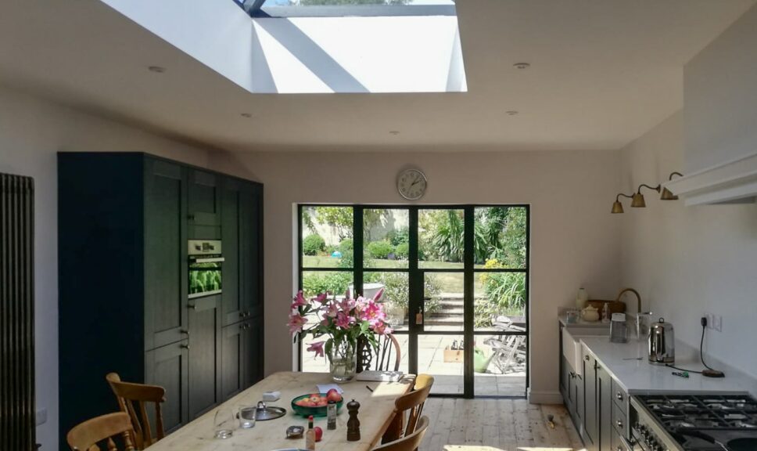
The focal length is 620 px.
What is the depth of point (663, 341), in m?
3.855
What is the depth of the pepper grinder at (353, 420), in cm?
272.3
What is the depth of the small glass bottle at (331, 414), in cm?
288.7
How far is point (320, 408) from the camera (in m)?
3.061
